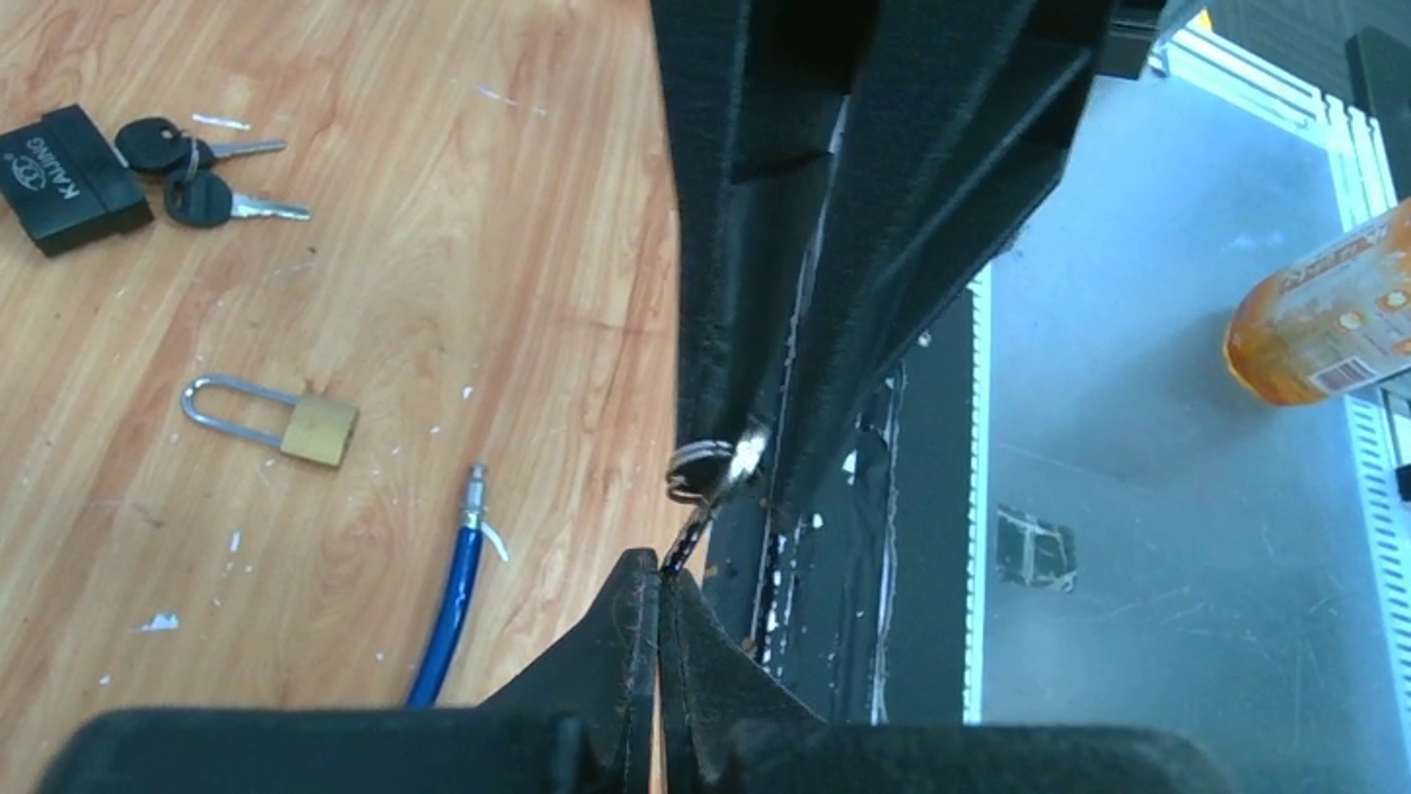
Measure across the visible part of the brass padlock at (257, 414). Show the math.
Real size ≈ 7.6 cm
Opposite edges: (181, 396), (350, 437)
Size in pixels = √((350 − 181)² + (437 − 396)²) = 174 px
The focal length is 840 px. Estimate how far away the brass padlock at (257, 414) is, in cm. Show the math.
Distance from the camera = focal length × real size / size in pixels = 840 × 7.6 / 174 = 36.7 cm
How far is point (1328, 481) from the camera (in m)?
0.616
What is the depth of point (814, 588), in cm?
44.4
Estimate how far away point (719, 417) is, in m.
0.119
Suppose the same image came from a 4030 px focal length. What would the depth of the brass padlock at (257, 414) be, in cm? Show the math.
Distance from the camera = focal length × real size / size in pixels = 4030 × 7.6 / 174 = 176.0 cm
